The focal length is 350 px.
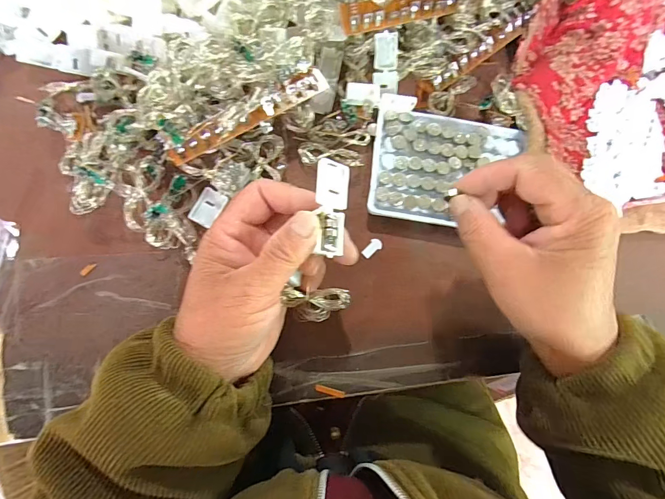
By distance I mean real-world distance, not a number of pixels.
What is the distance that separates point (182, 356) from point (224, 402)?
3.2 centimetres

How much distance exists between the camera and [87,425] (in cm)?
17.5

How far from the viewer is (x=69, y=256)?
0.852 ft

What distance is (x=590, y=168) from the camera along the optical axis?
0.300m

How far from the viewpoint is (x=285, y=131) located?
0.292 meters

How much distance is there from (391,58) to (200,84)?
150 millimetres

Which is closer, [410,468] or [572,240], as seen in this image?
[572,240]

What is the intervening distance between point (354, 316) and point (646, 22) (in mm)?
343

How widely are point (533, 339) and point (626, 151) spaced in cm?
21.9

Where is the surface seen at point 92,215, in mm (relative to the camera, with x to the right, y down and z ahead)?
(-179, -25, 266)

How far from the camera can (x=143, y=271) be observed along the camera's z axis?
0.261 m

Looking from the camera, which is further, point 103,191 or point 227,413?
point 103,191

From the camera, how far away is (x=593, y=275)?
17.6cm

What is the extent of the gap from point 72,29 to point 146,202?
14.6 centimetres

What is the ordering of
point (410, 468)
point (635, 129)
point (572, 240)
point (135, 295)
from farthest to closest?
point (635, 129), point (135, 295), point (410, 468), point (572, 240)

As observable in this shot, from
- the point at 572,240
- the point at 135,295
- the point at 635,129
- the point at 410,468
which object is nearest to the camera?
the point at 572,240

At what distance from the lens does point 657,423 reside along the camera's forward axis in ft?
0.581

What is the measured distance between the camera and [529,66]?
0.313 m

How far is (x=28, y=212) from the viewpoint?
0.260m

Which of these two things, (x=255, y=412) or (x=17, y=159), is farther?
(x=17, y=159)

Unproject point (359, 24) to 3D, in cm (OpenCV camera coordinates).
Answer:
(2.0, -17.0, 26.9)

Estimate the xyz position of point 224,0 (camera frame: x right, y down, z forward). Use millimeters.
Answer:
(-81, -187, 266)

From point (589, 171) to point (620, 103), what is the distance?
0.070 meters
